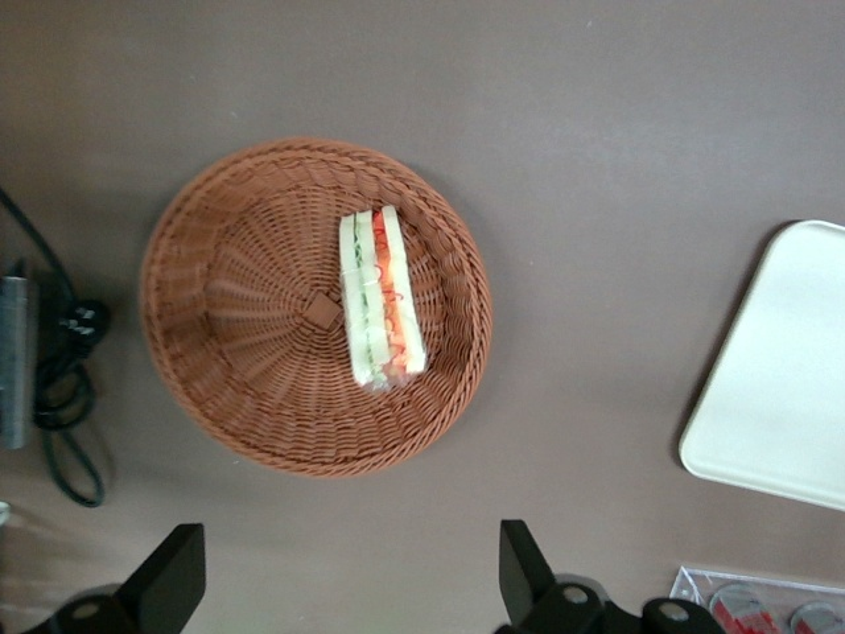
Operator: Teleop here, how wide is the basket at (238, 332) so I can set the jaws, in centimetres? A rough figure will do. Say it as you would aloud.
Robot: Twenty-nine centimetres.
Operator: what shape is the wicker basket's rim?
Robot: roughly circular
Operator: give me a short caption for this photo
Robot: Wrapped sandwich in a wicker basket
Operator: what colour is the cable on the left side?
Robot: The cable is black.
